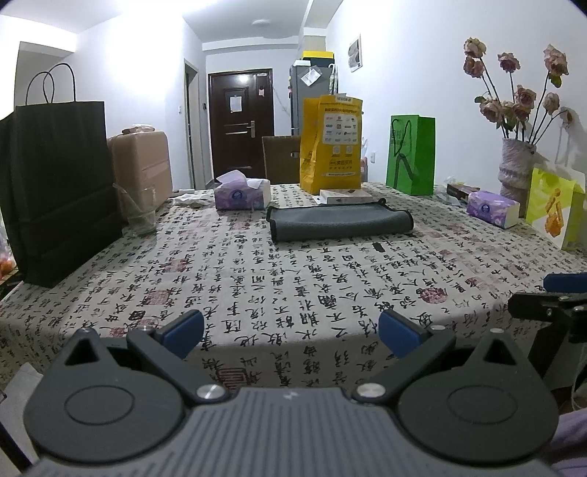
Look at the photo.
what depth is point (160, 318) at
11.8 in

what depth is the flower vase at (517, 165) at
23.0 in

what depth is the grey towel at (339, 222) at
20.6 in

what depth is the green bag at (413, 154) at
31.0 in

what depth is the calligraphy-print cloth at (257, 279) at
15.2 in

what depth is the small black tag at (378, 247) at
18.8 in

